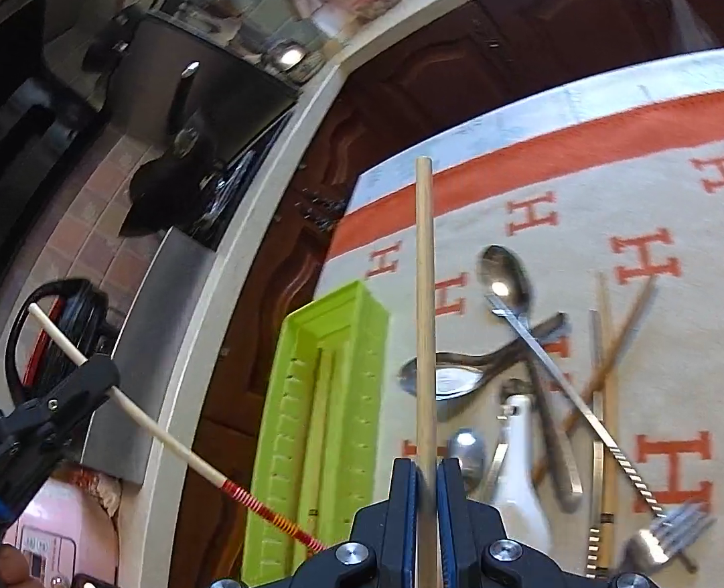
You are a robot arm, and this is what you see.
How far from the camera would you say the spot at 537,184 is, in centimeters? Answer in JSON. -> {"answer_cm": 35.0}
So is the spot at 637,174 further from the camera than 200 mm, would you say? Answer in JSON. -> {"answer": true}
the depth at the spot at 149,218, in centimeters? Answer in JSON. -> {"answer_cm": 75.6}
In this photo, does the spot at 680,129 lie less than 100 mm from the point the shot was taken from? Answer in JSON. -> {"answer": false}
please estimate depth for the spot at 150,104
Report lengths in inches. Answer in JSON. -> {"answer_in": 36.7}
